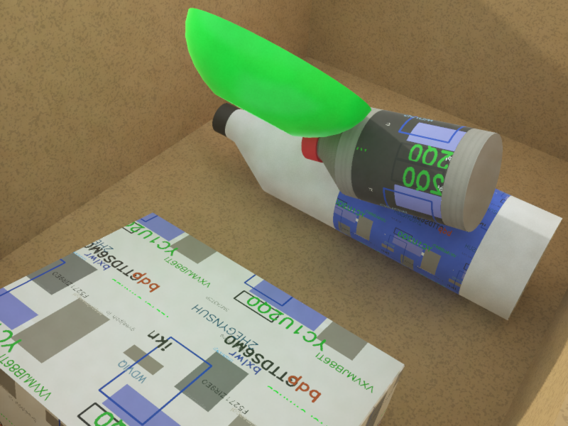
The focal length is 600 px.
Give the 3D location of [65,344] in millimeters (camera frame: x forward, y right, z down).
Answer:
(333, -121, 73)

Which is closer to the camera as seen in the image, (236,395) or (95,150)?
(236,395)

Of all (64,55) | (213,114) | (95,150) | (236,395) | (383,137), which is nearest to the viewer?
(236,395)

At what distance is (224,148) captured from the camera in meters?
0.617

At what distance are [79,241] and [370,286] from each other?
25.0cm

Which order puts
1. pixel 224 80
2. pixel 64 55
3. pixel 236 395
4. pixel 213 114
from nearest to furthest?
pixel 236 395, pixel 224 80, pixel 64 55, pixel 213 114

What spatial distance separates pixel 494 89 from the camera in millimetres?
639

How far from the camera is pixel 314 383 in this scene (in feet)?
1.124

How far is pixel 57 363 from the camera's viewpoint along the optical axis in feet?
1.053

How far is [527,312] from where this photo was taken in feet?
1.587

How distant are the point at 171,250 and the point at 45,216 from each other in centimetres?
15.8

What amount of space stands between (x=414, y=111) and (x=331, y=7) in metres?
0.158

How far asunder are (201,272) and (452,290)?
0.199m

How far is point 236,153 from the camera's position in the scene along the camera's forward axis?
61.3 cm

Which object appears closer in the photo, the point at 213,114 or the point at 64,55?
the point at 64,55

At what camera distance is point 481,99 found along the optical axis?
654 mm

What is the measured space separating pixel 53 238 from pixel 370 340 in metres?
0.280

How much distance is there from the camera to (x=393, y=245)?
47.2 centimetres

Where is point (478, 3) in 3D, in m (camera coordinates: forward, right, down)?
(0.600, 0.195, -0.209)

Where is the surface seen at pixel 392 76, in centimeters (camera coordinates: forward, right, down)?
(70.6, 12.8, -16.1)

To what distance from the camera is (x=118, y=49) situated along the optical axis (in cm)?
49.6

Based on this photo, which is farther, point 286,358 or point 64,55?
point 64,55

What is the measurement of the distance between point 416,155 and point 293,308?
12.7 centimetres
